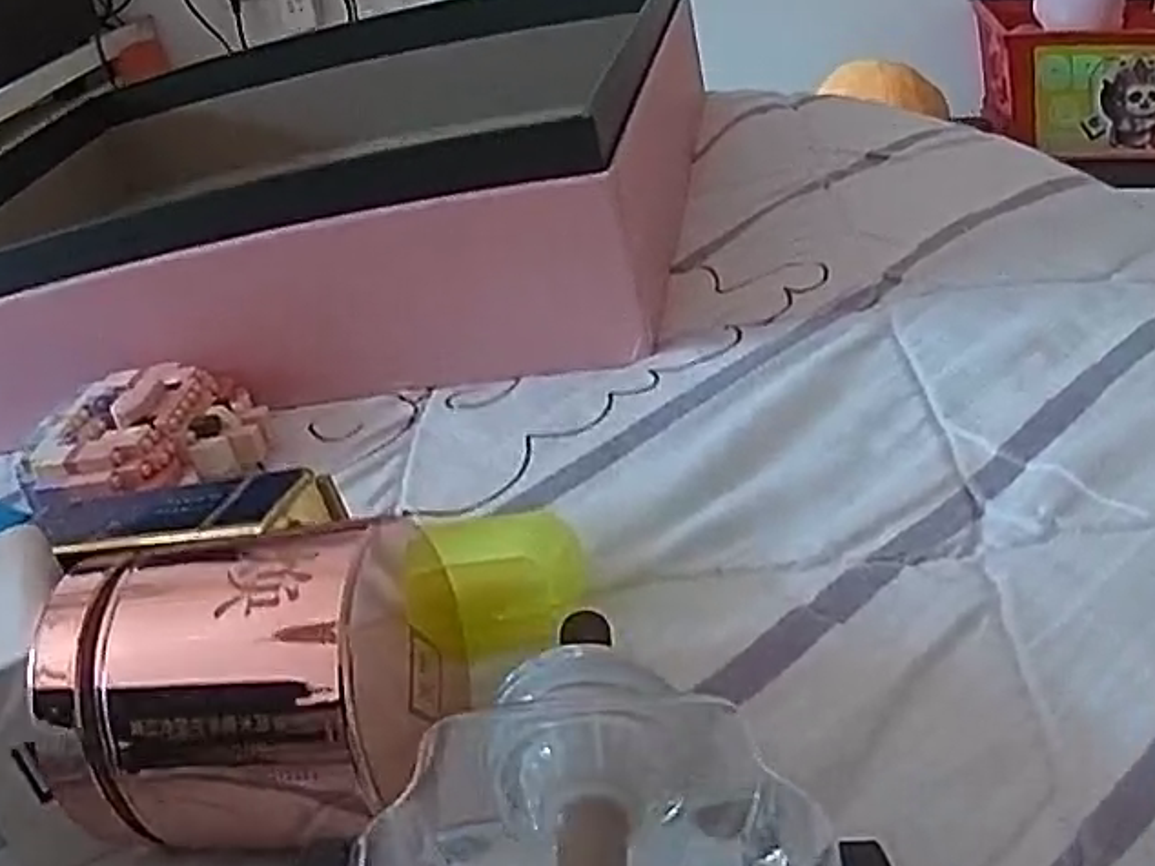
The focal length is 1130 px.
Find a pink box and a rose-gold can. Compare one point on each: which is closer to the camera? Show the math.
Pink box: pixel (520, 276), depth ≈ 24.6 cm
Rose-gold can: pixel (226, 695), depth ≈ 13.7 cm
Comparison: 13.7 < 24.6
Closer to the camera: rose-gold can
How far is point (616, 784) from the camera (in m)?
0.116
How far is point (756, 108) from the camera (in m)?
0.387
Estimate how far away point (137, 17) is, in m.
1.362
